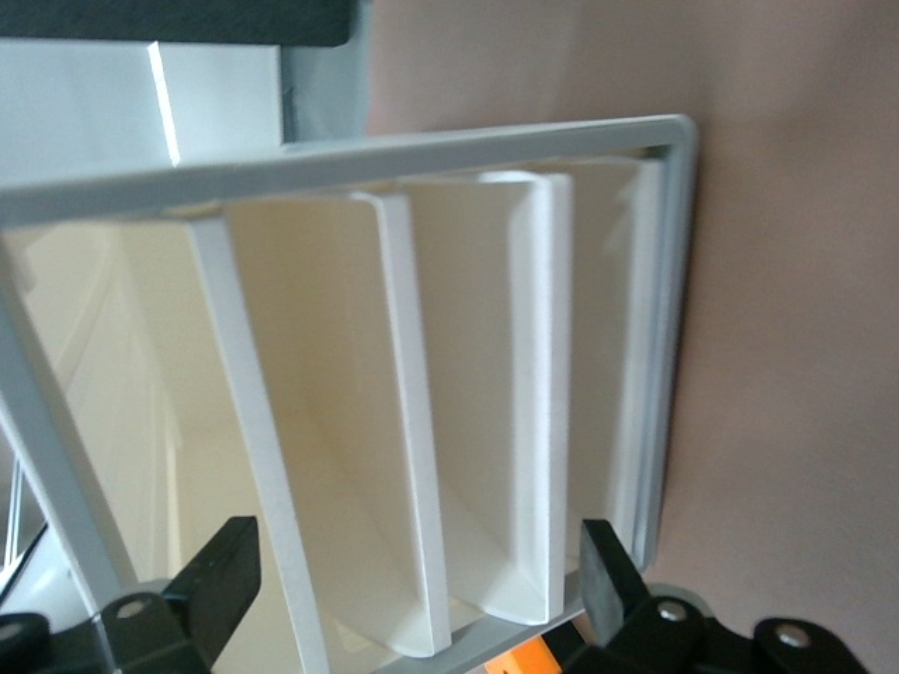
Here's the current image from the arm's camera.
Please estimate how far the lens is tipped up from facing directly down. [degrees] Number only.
65
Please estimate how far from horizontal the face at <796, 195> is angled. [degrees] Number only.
0
